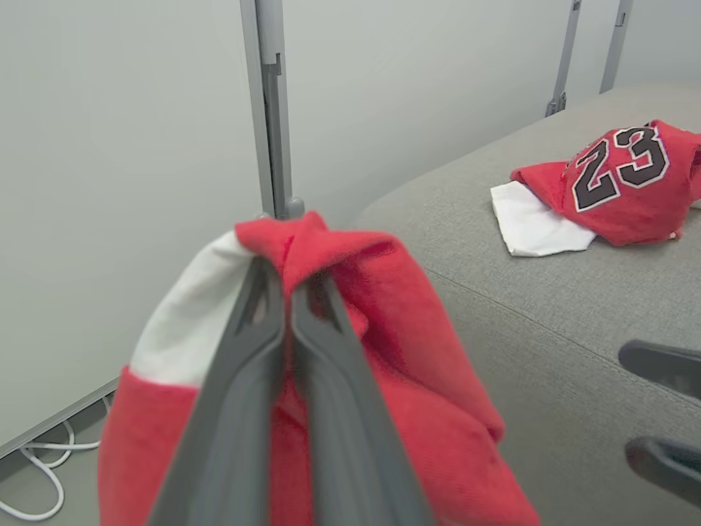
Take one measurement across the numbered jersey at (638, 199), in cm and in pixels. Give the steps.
Physical span: about 11.6 cm
Edges: (621, 129), (649, 242)
Span in pixels = sqrt((649 - 621)^2 + (242 - 129)^2) = 116 px
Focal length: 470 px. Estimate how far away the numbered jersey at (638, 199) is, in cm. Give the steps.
Depth = focal length * physical span / span in pixels = 470 * 11.6 / 116 = 47.0 cm
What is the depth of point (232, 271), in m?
0.096
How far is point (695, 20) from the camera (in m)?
1.108
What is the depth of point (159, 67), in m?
0.621
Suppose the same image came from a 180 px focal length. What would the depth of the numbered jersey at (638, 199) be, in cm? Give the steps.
Depth = focal length * physical span / span in pixels = 180 * 11.6 / 116 = 18.0 cm
